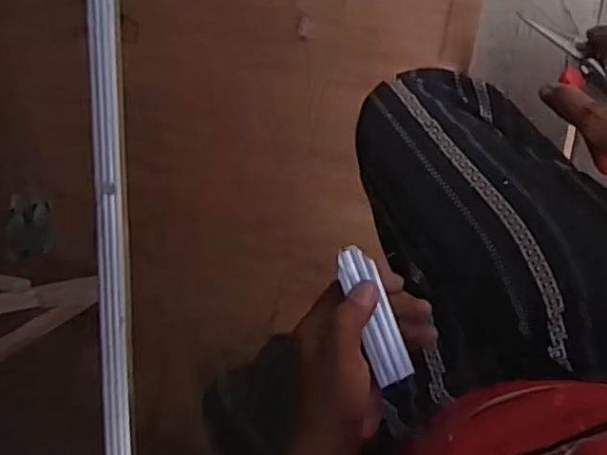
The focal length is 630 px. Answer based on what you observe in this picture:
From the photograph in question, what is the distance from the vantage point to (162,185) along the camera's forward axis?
8.276 feet

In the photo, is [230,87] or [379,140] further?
[230,87]

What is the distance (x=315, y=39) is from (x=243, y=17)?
0.312m

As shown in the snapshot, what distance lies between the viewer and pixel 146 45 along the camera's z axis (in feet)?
7.817

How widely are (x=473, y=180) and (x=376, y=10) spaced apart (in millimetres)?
1897

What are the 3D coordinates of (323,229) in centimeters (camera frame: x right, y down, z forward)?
(8.7, 0.8, 259.7)

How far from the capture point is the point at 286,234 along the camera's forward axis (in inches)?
103.48

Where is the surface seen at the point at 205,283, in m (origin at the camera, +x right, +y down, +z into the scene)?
(-0.381, 0.225, 2.643)

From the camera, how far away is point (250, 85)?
2.485 m

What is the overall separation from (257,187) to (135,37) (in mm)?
696

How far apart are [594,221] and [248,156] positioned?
6.993ft

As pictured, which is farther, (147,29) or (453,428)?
(147,29)

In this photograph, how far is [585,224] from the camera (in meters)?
0.502

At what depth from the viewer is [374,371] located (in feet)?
1.521

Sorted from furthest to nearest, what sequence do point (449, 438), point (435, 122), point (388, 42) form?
point (388, 42) > point (435, 122) > point (449, 438)

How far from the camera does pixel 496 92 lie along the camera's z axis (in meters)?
0.622

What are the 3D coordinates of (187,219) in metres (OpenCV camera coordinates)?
(-0.443, -0.030, 2.597)

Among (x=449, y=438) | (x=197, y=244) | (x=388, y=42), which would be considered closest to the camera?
(x=449, y=438)

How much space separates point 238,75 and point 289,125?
0.864 ft

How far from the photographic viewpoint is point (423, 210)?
57.3cm

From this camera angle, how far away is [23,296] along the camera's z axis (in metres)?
2.288

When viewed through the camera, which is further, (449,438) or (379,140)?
(379,140)

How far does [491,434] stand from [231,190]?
2244 millimetres
